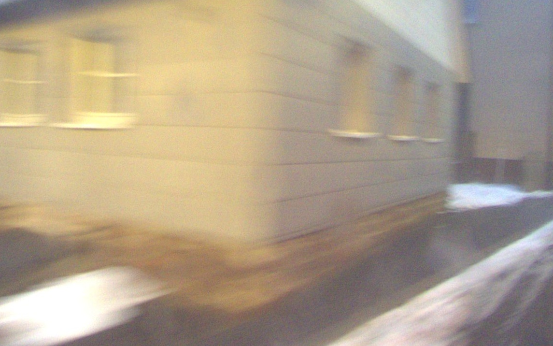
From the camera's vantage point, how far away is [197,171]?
154 inches

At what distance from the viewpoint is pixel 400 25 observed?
6.37m

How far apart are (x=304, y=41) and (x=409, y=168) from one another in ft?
11.8

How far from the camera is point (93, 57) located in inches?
191

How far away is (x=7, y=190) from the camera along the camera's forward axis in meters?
5.31

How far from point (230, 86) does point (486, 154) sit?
12756 mm

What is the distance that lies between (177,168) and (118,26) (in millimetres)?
1561

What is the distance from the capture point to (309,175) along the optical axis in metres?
4.20

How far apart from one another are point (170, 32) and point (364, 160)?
2586 millimetres

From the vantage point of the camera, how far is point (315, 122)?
4.28 m

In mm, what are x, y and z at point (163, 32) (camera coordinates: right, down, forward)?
(-984, -1183, 4038)

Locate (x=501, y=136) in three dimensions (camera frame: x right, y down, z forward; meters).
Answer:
(6.27, -1.04, 14.58)

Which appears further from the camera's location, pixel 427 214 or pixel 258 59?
pixel 427 214

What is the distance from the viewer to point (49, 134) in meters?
4.87

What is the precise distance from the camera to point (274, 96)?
12.0ft

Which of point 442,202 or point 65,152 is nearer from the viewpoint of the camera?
point 65,152

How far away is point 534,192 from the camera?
42.1 feet

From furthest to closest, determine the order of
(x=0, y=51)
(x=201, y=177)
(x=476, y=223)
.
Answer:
(x=476, y=223) > (x=0, y=51) > (x=201, y=177)

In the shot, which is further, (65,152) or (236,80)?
(65,152)

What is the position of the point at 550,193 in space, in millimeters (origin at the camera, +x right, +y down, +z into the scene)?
(6696, 448, 13027)

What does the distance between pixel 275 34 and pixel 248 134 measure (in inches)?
29.7

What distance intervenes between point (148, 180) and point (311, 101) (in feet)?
5.19

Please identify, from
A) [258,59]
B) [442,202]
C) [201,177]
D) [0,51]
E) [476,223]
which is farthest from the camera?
[442,202]
